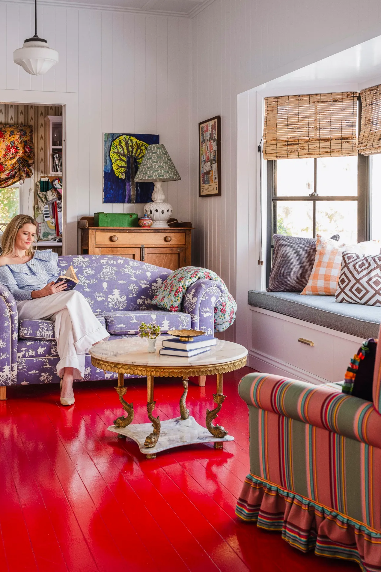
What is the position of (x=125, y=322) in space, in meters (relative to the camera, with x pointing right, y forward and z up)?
(-0.45, 4.23, -0.25)

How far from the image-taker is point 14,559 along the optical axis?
207cm

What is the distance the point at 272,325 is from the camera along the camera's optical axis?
463 cm

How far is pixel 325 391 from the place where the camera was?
6.85ft

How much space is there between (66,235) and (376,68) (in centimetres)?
300

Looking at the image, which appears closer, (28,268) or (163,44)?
(28,268)

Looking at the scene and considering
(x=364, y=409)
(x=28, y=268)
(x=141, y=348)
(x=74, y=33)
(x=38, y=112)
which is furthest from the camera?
(x=38, y=112)

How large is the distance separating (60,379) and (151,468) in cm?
141

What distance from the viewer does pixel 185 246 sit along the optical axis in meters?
5.58

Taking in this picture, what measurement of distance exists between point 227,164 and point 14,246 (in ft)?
6.36

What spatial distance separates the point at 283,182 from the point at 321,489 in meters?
3.28

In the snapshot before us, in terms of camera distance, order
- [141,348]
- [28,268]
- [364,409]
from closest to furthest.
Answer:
[364,409] < [141,348] < [28,268]

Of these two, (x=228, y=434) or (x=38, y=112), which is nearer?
(x=228, y=434)

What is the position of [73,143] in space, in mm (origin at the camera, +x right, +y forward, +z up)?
(-1071, 5595, 1310)

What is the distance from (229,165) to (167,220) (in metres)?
0.87

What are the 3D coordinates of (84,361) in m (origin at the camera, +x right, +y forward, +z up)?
(-0.70, 4.09, -0.50)

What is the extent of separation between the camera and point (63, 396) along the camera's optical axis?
3.87m

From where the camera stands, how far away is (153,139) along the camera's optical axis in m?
5.81

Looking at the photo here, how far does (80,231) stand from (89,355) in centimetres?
216

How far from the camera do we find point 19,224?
13.8 feet

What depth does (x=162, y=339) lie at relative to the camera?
3402 mm

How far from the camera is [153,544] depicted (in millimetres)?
2175

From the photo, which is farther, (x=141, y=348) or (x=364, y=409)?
(x=141, y=348)
